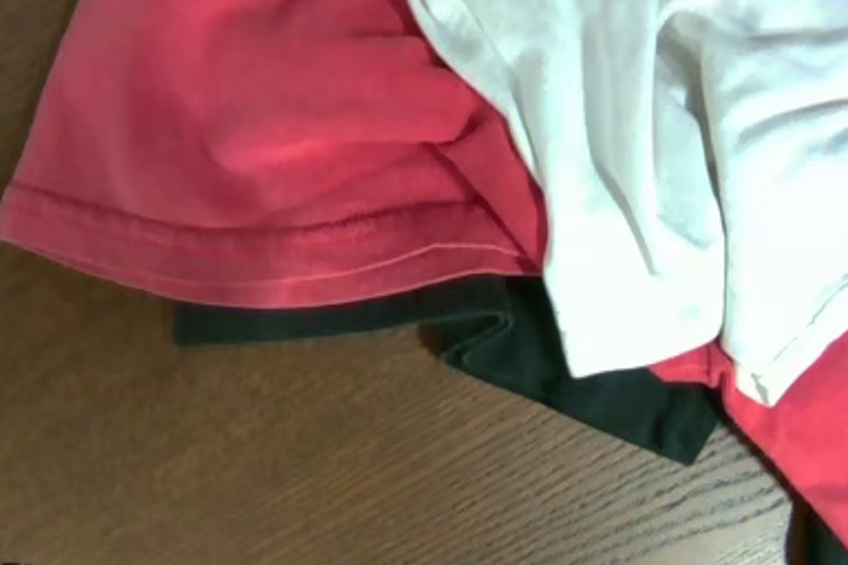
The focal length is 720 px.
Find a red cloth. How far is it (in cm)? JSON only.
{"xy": [272, 166], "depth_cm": 19.6}
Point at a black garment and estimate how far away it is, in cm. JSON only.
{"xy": [482, 314], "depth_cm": 18.8}
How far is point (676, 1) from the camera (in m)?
0.174
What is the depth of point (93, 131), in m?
0.198
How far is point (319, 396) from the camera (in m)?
0.207
